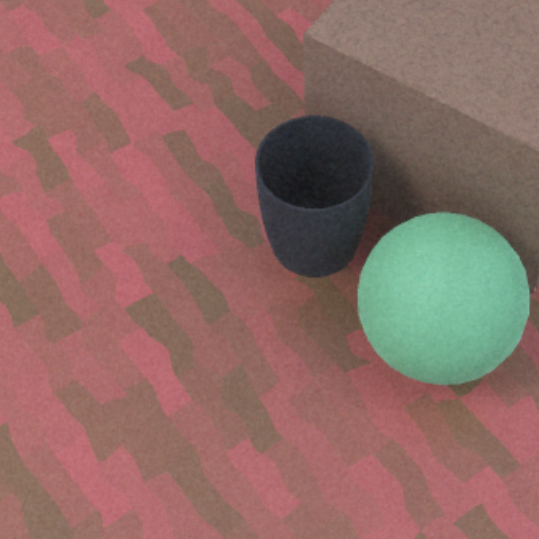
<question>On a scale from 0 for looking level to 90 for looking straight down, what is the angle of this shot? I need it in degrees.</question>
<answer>59</answer>
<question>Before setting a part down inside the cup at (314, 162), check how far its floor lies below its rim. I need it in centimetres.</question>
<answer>5</answer>
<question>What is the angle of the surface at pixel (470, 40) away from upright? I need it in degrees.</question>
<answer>90</answer>
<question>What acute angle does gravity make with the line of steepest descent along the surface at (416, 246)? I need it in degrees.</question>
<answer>66</answer>
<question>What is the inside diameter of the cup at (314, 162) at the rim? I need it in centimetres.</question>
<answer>4</answer>
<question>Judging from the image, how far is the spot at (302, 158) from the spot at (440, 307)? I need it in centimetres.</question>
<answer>11</answer>
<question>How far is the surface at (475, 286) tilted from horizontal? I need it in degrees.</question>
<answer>25</answer>
